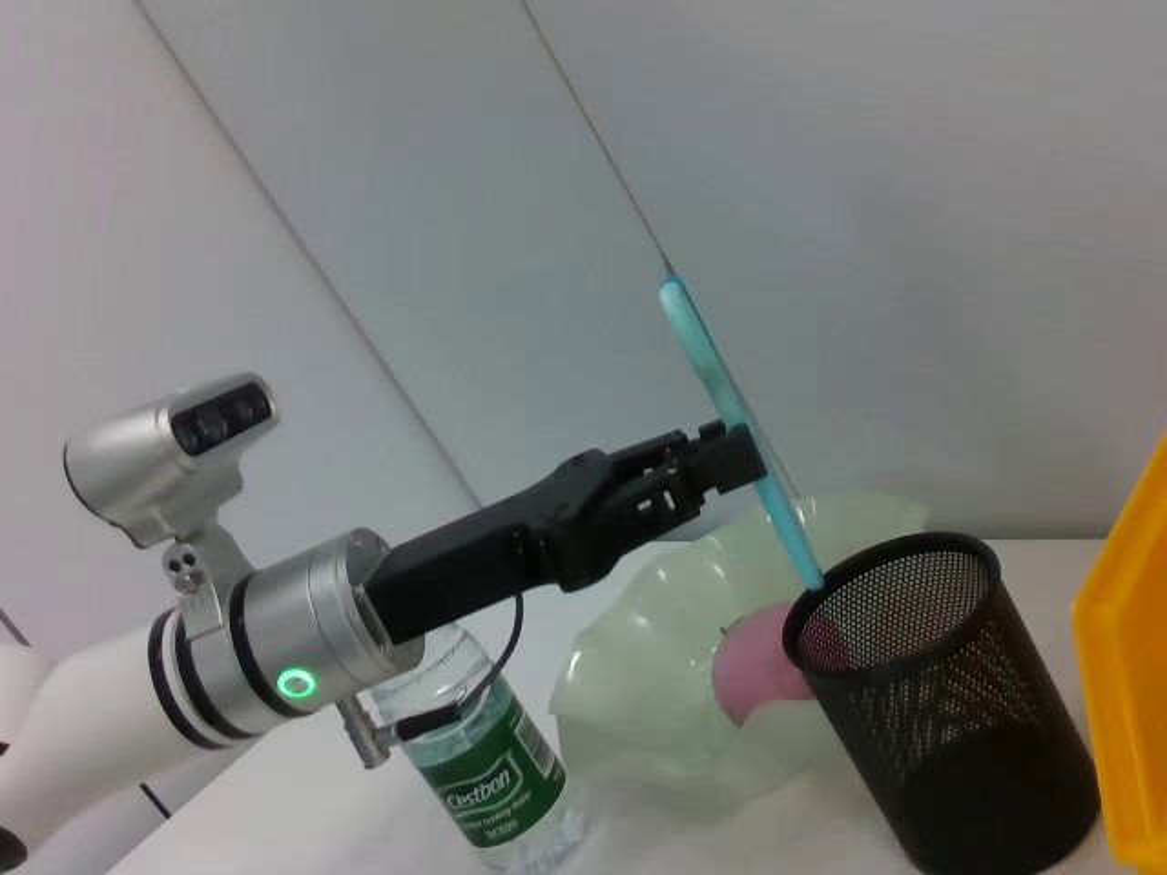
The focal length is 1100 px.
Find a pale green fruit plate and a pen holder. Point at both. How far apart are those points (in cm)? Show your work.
Pale green fruit plate: pixel (640, 637), depth ~ 62.7 cm
Pen holder: pixel (939, 713), depth ~ 37.4 cm
Difference in the image plane ~ 9.2 cm
Depth difference = 62.7 - 37.4 = 25.3 cm
Distance = sqrt(difference in the image plane**2 + depth difference**2) = sqrt(9.2**2 + 25.3**2) = 26.9 cm
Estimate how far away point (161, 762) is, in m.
0.45
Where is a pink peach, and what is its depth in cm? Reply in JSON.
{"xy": [750, 668], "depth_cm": 51.9}
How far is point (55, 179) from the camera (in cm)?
87.1
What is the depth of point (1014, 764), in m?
0.38
